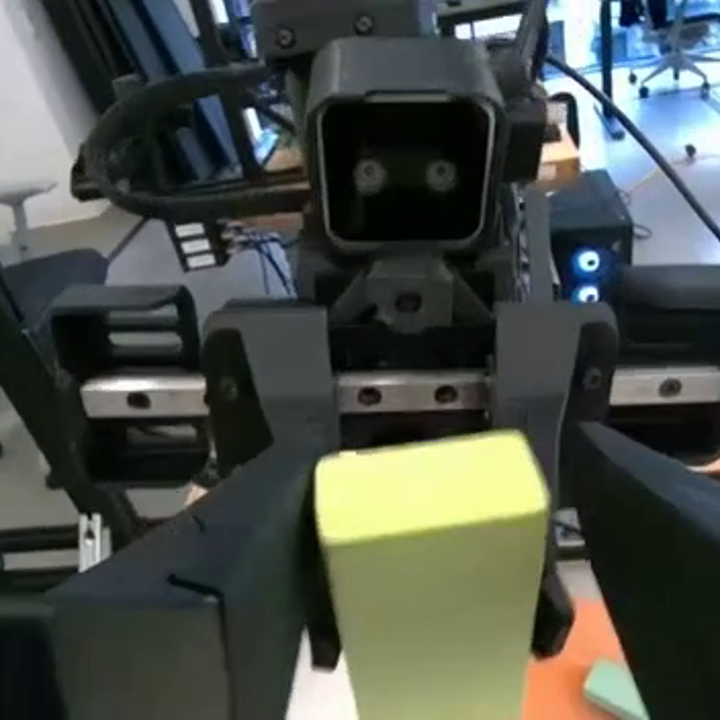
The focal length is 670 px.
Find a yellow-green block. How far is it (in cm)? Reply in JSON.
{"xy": [430, 508], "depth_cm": 8.7}
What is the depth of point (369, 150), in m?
0.159
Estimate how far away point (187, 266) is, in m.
1.755
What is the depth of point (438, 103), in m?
0.151
